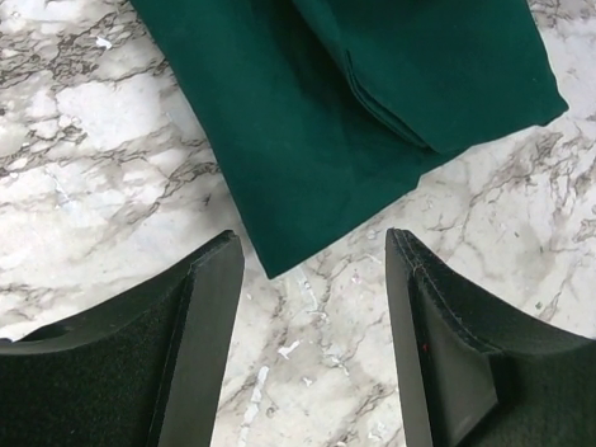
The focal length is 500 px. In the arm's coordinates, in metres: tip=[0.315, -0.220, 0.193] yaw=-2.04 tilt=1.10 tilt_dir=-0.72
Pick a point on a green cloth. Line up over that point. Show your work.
Green cloth: pixel (334, 89)
Going straight down, the gripper lands at: (194, 253)
Gap right in the image: about 0.065 m
Gap up in the image: about 0.096 m
Image right, in the arm's axes = (cos(yaw), sin(yaw)) = (cos(-2.04), sin(-2.04)) = (-0.452, -0.892)
Image up, in the arm's axes = (-sin(yaw), cos(yaw)) = (0.892, -0.452)
Move = gap right * image right + gap up * image up = 0.065 * (-0.452, -0.892) + 0.096 * (0.892, -0.452) = (0.056, -0.101) m
Target = tip + move = (0.315, -0.220) + (0.056, -0.101) = (0.371, -0.321) m
Distance to move = sqrt(0.056^2 + (-0.101)^2) = 0.115 m
Lined up already (within 0.02 m)? 0.115 >= 0.02, so no
